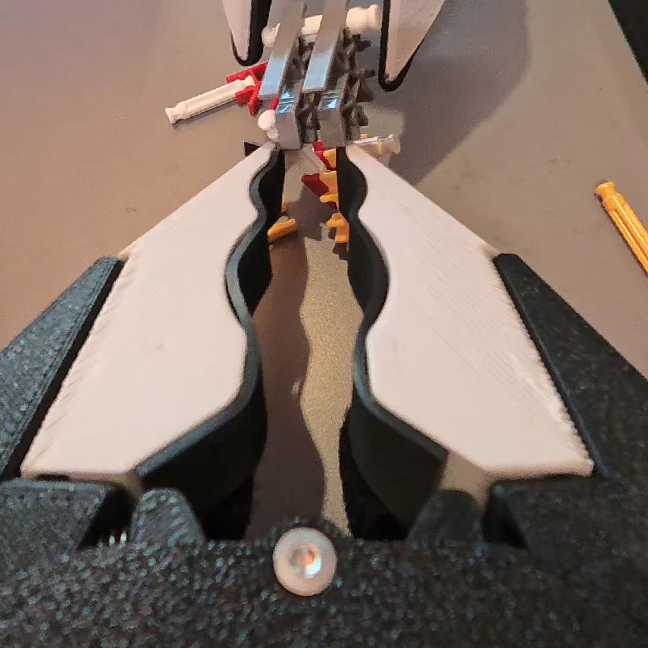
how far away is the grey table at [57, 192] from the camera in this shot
7.0 in

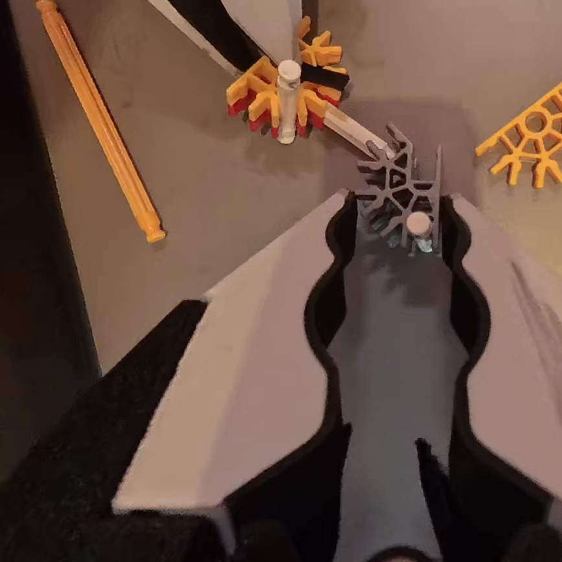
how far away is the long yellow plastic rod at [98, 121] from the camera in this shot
7.3 in

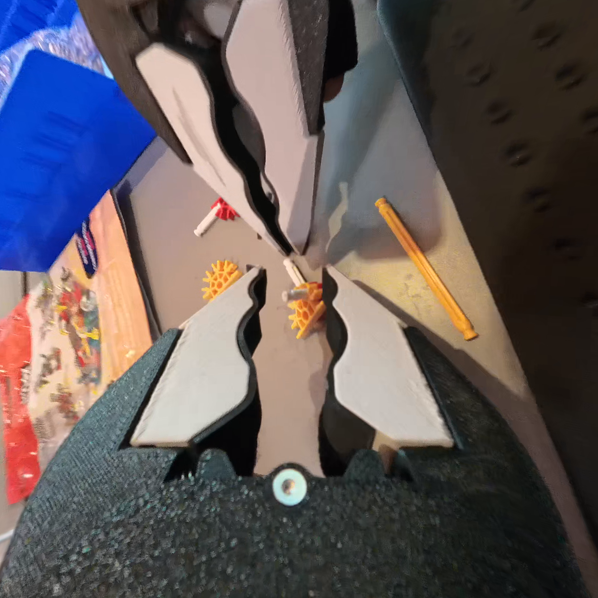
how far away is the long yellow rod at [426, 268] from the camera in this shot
5.8 in

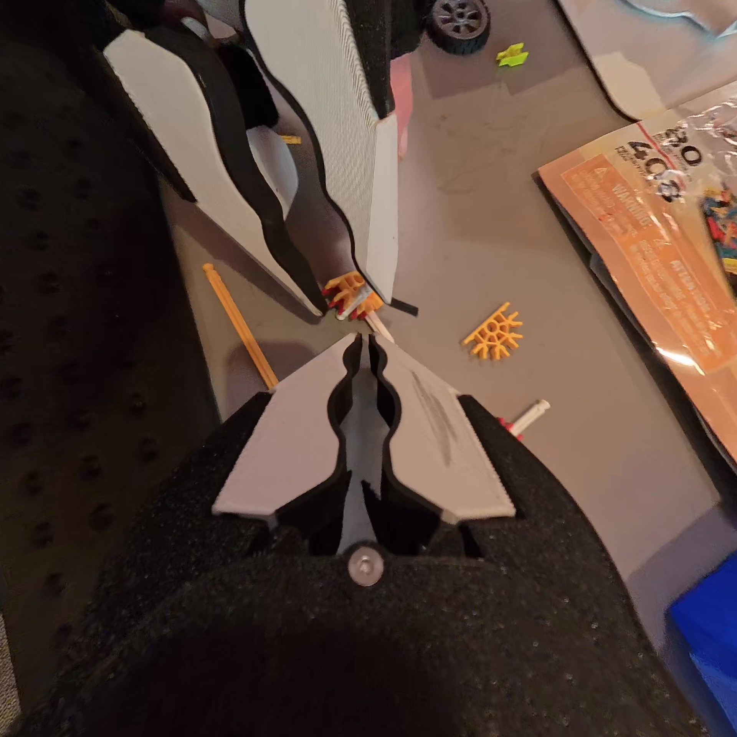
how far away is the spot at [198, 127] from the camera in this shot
3.7 in

